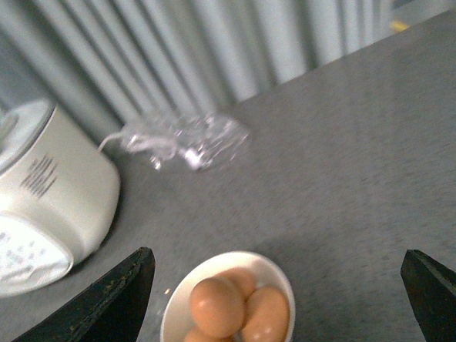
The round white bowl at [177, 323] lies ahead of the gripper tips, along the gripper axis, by 0.100 metres.
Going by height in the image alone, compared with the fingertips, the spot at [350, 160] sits higher.
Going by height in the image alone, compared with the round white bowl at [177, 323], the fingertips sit higher.
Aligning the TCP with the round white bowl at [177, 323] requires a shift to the left.
